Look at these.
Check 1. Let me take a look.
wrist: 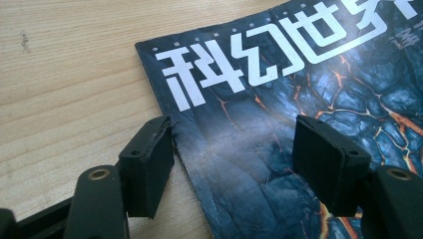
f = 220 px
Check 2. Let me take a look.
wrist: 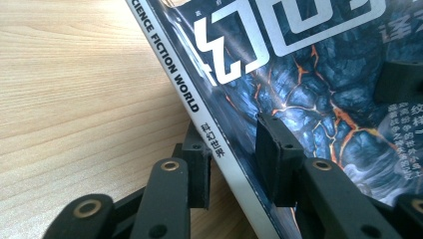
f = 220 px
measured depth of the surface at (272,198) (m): 0.082
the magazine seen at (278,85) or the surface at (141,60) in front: magazine seen at (278,85)
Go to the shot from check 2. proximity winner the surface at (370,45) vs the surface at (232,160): surface at (232,160)
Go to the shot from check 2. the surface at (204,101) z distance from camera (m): 0.082
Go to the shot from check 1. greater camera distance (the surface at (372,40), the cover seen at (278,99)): surface at (372,40)
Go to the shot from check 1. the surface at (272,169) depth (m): 0.100
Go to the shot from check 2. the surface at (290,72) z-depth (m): 0.132
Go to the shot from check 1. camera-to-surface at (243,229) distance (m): 0.088
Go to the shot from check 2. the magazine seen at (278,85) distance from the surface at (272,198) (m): 0.077
